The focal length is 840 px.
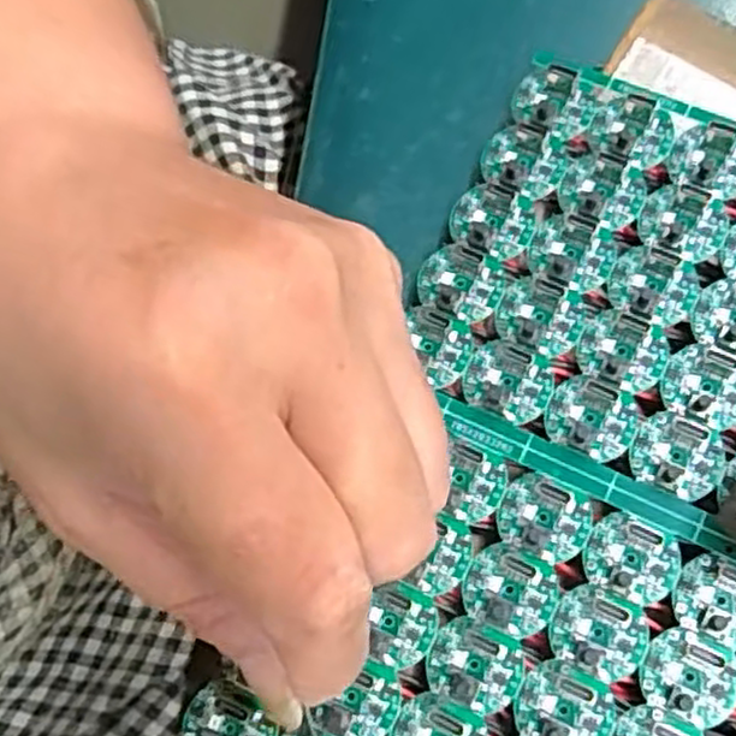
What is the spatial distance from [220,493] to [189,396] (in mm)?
15

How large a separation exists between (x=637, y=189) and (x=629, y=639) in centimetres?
11.1

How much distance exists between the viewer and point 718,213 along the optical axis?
7.98 inches

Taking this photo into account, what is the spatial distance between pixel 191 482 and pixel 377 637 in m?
0.082

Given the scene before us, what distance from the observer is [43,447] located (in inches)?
5.80

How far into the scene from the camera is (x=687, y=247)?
0.202 meters

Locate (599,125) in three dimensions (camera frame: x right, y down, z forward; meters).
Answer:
(0.060, -0.063, 0.217)

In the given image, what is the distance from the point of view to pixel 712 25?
0.770 ft

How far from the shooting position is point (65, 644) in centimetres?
31.8

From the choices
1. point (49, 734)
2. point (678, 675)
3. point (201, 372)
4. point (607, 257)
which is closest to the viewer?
point (201, 372)

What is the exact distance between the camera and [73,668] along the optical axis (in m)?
0.322

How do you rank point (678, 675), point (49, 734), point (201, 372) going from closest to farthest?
point (201, 372), point (678, 675), point (49, 734)

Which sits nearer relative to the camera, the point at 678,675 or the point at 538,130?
the point at 678,675

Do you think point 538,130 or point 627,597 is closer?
point 627,597

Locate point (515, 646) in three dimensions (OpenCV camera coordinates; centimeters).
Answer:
(3.3, 6.3, 18.2)

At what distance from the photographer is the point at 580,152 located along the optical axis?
21.7cm

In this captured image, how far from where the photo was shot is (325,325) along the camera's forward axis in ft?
0.442

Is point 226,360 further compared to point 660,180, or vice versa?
point 660,180

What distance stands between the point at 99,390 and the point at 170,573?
4.6cm

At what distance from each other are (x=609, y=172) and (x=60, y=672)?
0.262 m

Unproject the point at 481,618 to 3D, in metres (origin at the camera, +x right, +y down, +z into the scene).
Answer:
(0.026, 0.057, 0.185)

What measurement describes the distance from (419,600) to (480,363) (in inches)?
2.32

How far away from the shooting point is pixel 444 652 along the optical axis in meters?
0.184
